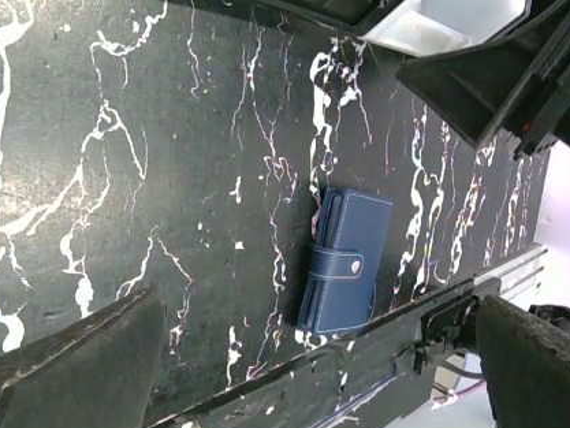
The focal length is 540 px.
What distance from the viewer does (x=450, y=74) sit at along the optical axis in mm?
321

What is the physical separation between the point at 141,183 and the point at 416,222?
291 millimetres

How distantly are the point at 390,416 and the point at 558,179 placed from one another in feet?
1.531

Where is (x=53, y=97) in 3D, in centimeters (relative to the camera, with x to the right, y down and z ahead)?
(-9.5, -4.8, 22.7)

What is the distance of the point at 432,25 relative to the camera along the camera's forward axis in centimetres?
34.8

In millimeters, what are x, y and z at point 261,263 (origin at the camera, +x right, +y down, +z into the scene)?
(-14, 31, 342)

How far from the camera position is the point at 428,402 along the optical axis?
1.979 ft

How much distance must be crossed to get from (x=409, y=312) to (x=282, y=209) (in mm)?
232

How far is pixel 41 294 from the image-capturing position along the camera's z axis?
242 mm

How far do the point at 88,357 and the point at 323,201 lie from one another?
0.285 metres

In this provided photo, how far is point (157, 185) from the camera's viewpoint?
27.3 cm

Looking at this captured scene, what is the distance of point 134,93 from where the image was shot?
25.3 cm

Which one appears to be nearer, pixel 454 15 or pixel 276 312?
pixel 276 312

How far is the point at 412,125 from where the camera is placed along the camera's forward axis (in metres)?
0.441

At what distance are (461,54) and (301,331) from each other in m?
0.218

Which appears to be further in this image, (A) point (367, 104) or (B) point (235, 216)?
(A) point (367, 104)

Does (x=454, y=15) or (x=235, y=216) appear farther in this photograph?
(x=454, y=15)

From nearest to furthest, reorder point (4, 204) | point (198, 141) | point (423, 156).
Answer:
point (4, 204) < point (198, 141) < point (423, 156)

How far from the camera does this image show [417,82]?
33.5 centimetres

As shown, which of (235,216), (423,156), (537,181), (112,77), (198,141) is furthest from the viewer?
(537,181)

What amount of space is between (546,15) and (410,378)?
1.280 ft

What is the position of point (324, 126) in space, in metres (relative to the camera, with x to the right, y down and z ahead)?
(0.027, -0.058, 0.358)

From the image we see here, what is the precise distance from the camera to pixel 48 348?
96 mm
